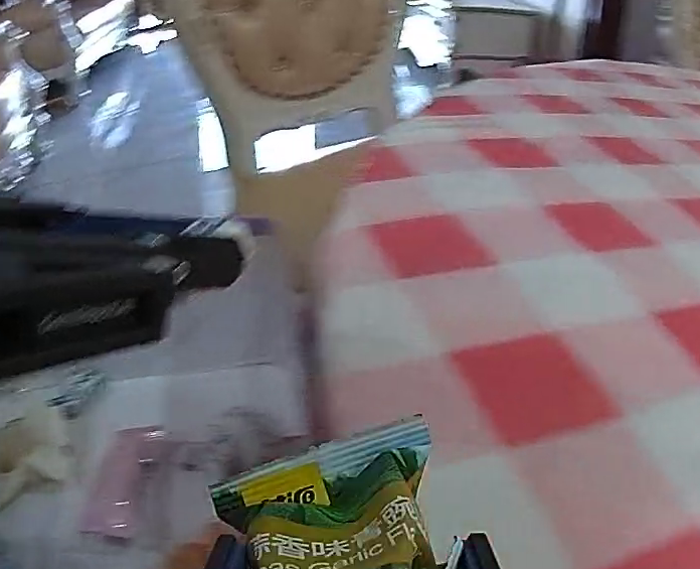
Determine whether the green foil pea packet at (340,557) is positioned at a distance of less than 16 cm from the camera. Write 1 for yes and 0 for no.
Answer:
1
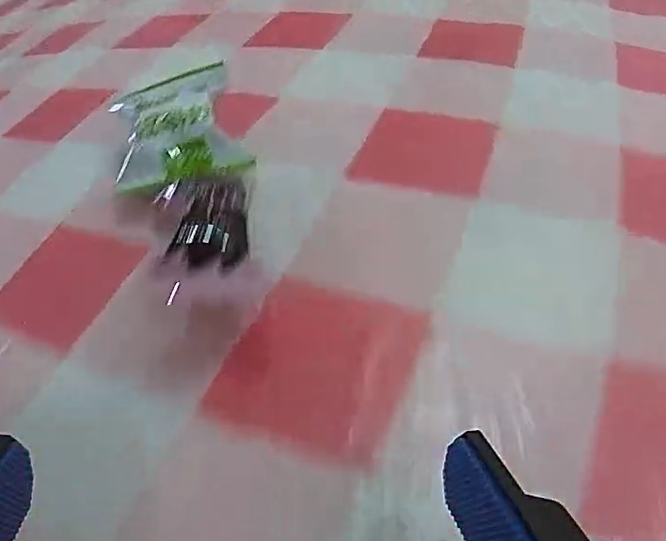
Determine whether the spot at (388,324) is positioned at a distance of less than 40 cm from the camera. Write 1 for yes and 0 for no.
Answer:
1
